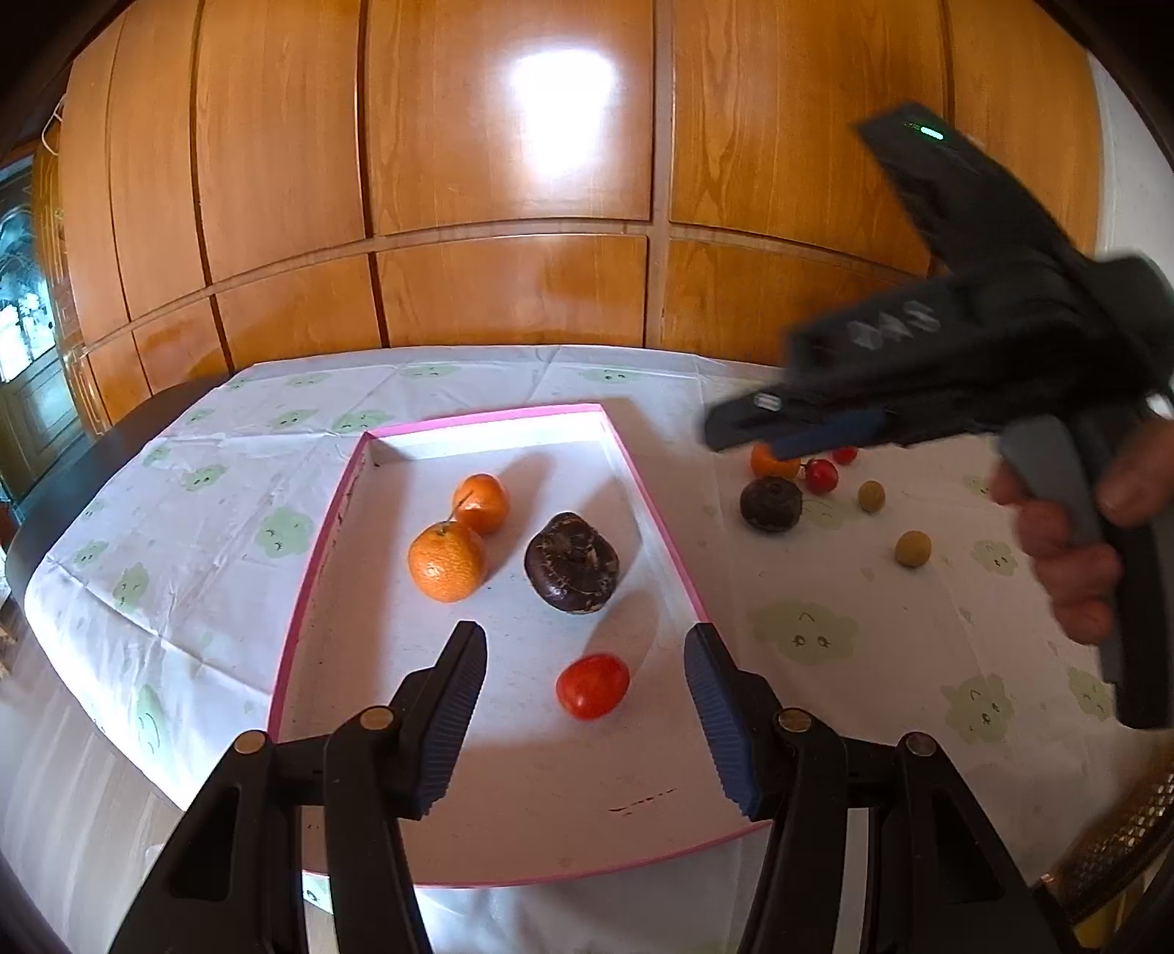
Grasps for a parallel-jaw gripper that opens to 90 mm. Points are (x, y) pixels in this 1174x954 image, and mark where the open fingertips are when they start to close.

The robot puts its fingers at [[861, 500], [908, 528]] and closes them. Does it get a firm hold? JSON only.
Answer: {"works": false, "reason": "finger_hits_object"}

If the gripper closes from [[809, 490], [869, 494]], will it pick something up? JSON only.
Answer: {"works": false, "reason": "finger_hits_object"}

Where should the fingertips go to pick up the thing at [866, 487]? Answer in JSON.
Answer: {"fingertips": [[845, 488], [893, 514]]}

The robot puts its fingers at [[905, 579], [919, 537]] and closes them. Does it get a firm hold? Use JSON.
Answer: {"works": true}

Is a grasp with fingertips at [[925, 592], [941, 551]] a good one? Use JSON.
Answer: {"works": false, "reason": "slips"}

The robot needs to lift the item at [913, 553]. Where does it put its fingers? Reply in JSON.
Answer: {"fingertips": [[884, 560], [933, 550]]}

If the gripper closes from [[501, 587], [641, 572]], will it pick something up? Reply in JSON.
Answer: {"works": true}

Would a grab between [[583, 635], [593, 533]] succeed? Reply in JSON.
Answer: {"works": true}

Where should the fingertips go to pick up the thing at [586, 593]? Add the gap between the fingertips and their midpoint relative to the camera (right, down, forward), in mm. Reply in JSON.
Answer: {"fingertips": [[506, 584], [638, 578]], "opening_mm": 67, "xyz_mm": [-6, 36, 226]}

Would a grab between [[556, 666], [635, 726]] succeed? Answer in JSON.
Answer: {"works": true}

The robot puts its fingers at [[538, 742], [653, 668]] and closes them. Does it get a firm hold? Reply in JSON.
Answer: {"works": true}

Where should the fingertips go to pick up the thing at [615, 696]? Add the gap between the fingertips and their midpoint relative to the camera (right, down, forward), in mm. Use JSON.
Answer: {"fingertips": [[532, 699], [648, 697]], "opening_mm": 49, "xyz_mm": [3, 79, 177]}

